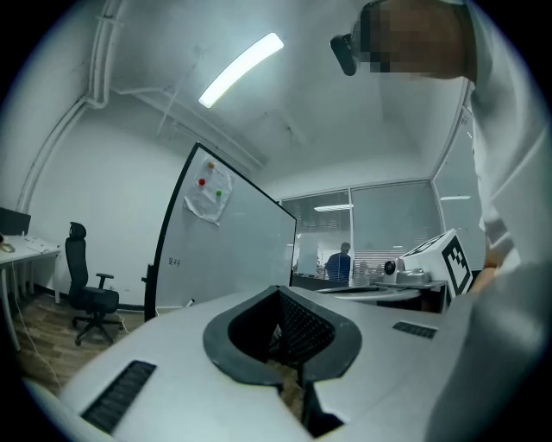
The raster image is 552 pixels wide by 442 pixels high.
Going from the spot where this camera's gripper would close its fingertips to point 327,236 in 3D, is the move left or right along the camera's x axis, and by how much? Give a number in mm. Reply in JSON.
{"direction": "right", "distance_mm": 769}

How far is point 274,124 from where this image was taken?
2178 millimetres

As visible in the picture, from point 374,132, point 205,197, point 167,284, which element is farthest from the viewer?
point 374,132

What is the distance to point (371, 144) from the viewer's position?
175.2cm

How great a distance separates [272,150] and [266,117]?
83.2 cm

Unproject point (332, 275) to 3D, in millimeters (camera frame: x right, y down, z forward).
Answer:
(793, 737, 1665)

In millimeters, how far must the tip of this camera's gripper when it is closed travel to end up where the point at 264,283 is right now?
915

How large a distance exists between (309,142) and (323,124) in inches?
19.24

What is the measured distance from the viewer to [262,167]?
3040 millimetres

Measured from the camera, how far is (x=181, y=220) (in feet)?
1.541

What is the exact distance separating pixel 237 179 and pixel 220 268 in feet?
1.676

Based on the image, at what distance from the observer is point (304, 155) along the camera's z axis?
247.2cm

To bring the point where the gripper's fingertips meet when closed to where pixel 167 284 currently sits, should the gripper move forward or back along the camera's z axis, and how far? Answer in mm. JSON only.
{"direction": "forward", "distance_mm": 286}

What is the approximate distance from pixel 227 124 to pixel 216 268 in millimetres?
2832

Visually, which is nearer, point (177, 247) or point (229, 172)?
point (177, 247)

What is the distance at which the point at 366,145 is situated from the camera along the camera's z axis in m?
1.792

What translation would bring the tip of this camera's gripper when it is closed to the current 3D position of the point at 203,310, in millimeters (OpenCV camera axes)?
(-49, -3, -48)

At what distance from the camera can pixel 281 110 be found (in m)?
1.795

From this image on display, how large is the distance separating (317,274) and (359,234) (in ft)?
2.711

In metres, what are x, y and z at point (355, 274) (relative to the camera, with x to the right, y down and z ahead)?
(1.054, 0.683, 1.493)

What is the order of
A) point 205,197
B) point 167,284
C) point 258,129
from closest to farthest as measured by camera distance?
1. point 167,284
2. point 205,197
3. point 258,129

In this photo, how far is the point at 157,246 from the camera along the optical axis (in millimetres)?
382

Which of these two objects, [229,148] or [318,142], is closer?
[318,142]

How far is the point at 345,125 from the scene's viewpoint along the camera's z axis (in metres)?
1.928

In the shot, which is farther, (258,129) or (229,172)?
(258,129)

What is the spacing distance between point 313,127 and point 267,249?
246.1cm

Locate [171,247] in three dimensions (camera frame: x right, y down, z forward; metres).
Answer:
(-0.410, 0.095, 0.428)
